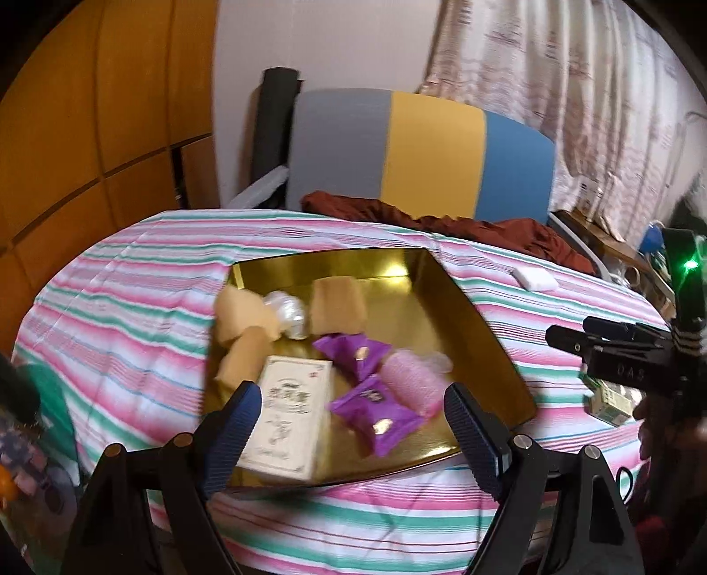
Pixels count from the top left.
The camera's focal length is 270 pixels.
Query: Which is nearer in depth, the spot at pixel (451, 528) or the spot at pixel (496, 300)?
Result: the spot at pixel (451, 528)
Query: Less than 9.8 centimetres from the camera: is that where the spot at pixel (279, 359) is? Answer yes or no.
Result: no
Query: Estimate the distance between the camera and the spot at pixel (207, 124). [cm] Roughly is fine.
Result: 96 centimetres
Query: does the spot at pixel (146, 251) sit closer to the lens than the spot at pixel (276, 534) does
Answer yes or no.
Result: no
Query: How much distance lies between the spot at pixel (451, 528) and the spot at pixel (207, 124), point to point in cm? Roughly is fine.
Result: 156 centimetres
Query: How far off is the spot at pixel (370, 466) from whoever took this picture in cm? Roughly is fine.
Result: 20 centimetres
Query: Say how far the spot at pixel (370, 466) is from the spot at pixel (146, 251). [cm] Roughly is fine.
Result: 57 centimetres
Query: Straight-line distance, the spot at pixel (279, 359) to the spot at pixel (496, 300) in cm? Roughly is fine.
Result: 34 centimetres
